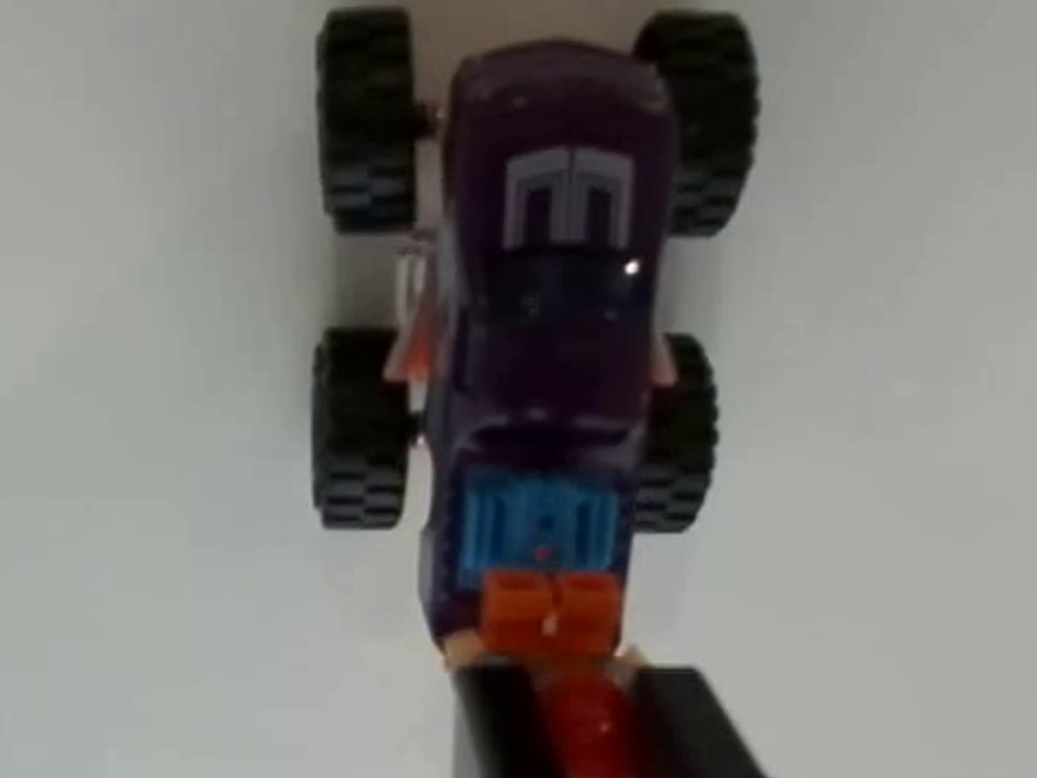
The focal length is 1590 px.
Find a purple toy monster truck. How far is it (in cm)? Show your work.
Pixel: (596, 159)
Edges: (529, 569), (538, 41)
Span in the image = √((538 − 529)² + (569 − 41)²) = 528 px
True span ≈ 5.8 cm
Distance from the camera = focal length × true span ÷ span in the image = 1590 × 5.8 ÷ 528 = 17.5 cm
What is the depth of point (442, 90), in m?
0.214
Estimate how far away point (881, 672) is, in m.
0.246
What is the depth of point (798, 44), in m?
0.214
